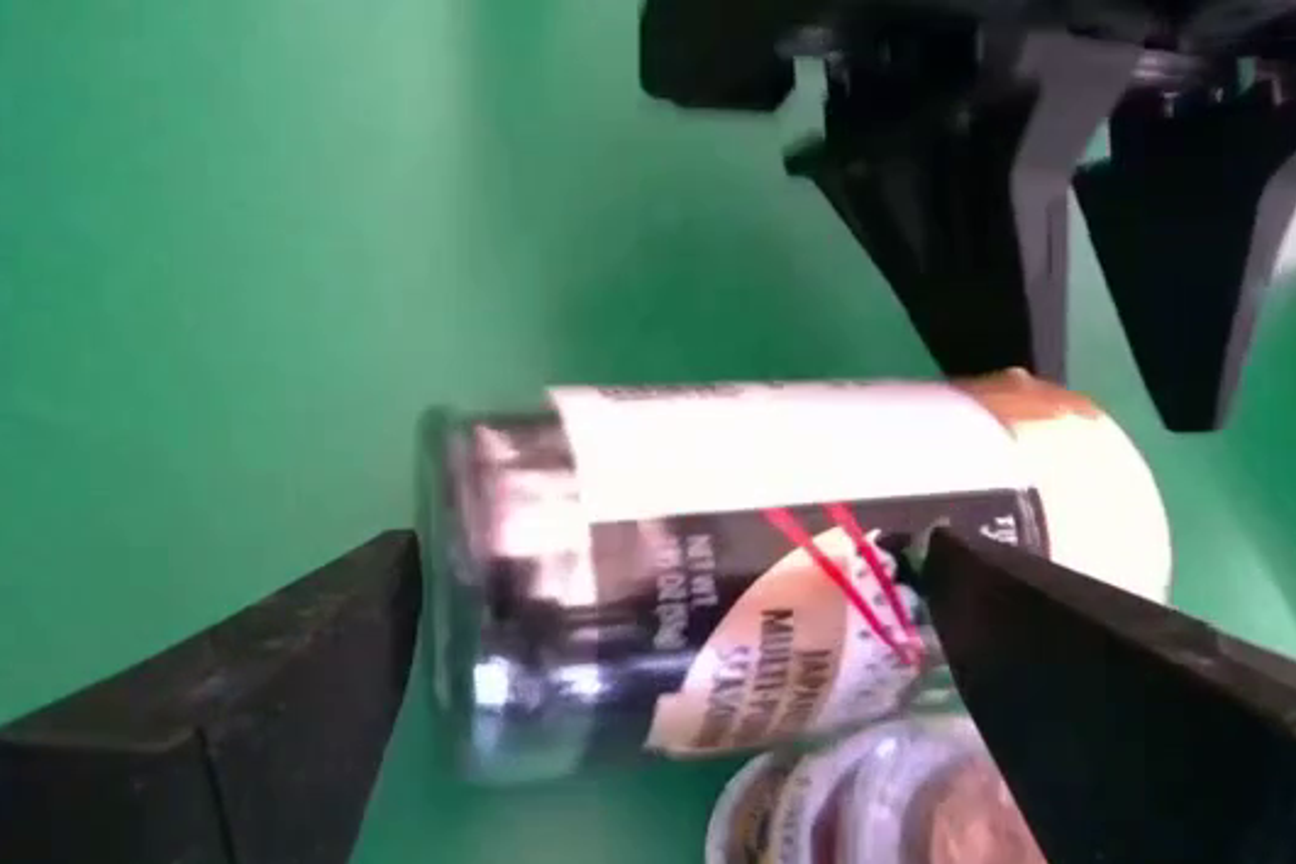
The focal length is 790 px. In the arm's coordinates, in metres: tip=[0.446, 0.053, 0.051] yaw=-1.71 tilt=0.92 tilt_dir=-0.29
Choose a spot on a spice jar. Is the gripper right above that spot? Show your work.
Spice jar: at (770, 523)
Where the gripper would land: (671, 572)
Offset right in the image ~ 0.011 m
Offset up in the image ~ 0.004 m
Image right, in the arm's axes = (cos(yaw), sin(yaw)) = (cos(-1.71), sin(-1.71)) = (-0.139, -0.990)
Image up, in the arm's axes = (-sin(yaw), cos(yaw)) = (0.990, -0.139)
Move = offset right * image right + offset up * image up = 0.011 * (-0.139, -0.990) + 0.004 * (0.990, -0.139) = (0.002, -0.011) m
Goal = tip + move = (0.446, 0.053) + (0.002, -0.011) = (0.448, 0.042) m
Length of the move = sqrt(0.002**2 + (-0.011)**2) = 0.011 m
Lined up (within 0.02 m)? 0.011 < 0.02, so yes
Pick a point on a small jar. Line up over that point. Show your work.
Small jar: at (867, 806)
Where the gripper would land: (671, 572)
Offset right in the image ~ 0.031 m
Offset up in the image ~ -0.028 m
Image right, in the arm's axes = (cos(yaw), sin(yaw)) = (cos(-1.71), sin(-1.71)) = (-0.139, -0.990)
Image up, in the arm's axes = (-sin(yaw), cos(yaw)) = (0.990, -0.139)
Move = offset right * image right + offset up * image up = 0.031 * (-0.139, -0.990) + (-0.028) * (0.990, -0.139) = (-0.032, -0.027) m
Goal = tip + move = (0.446, 0.053) + (-0.032, -0.027) = (0.414, 0.026) m
Length of the move = sqrt((-0.032)**2 + (-0.027)**2) = 0.042 m
Already lined up (within 0.02 m)? 0.042 >= 0.02, so no
